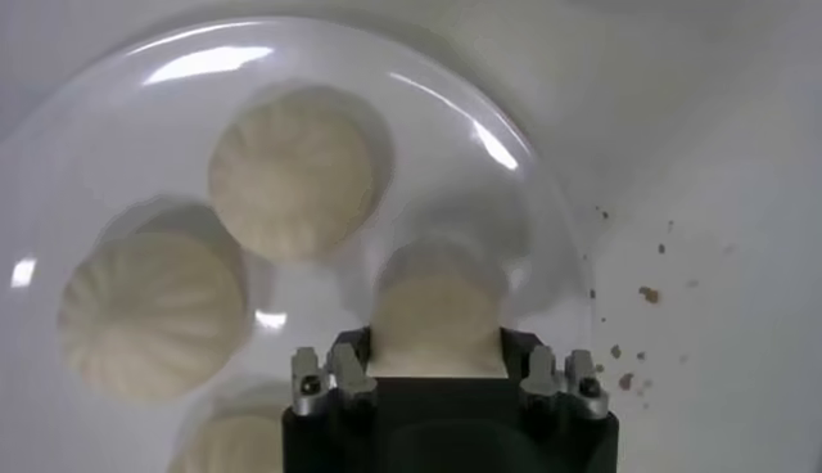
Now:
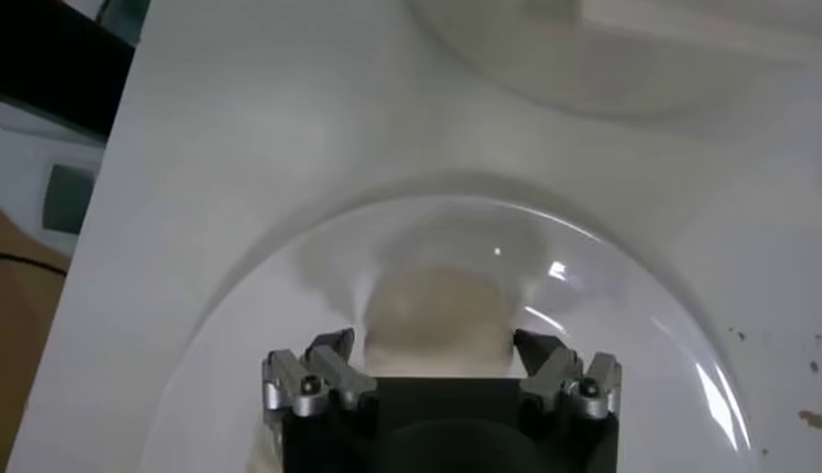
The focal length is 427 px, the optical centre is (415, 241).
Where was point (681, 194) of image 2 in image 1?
[574, 68]
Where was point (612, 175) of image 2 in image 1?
[508, 37]
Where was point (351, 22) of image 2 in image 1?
out of view
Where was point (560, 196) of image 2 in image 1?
[450, 52]
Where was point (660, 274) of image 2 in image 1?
[540, 147]
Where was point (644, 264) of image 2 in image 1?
[525, 135]
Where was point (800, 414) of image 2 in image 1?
[641, 291]
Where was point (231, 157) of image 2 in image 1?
out of view
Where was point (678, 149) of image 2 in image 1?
[580, 20]
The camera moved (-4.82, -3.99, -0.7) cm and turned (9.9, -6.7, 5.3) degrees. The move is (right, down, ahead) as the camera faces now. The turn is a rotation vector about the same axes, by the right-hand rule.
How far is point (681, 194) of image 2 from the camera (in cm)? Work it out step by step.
Same point in image 1: (574, 68)
Lens distortion: small
With the camera's turn undone = (574, 68) rotated by (-9.9, 6.7, -5.3) degrees = (609, 127)
Disparity in x = 609 − 681 = -72 px
Pixels from centre = 609 − 415 = 194 px
Depth = (focal length × move right − pixels from centre × move ahead) ÷ disparity = (427 × (-4.82) − 194 × (-0.7)) ÷ (-72) = (-2058.14 − (-135.8)) ÷ (-72) = -1922.34 ÷ (-72) = 26.7 cm
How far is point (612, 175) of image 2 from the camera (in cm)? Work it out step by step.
Same point in image 1: (508, 37)
Lens distortion: small
With the camera's turn undone = (508, 37) rotated by (-9.9, 6.7, -5.3) degrees = (538, 108)
Disparity in x = 538 − 612 = -74 px
Pixels from centre = 538 − 415 = 123 px
Depth = (focal length × move right − pixels from centre × move ahead) ÷ disparity = (427 × (-4.82) − 123 × (-0.7)) ÷ (-74) = (-2058.14 − (-86.1)) ÷ (-74) = -1972.04 ÷ (-74) = 26.6 cm
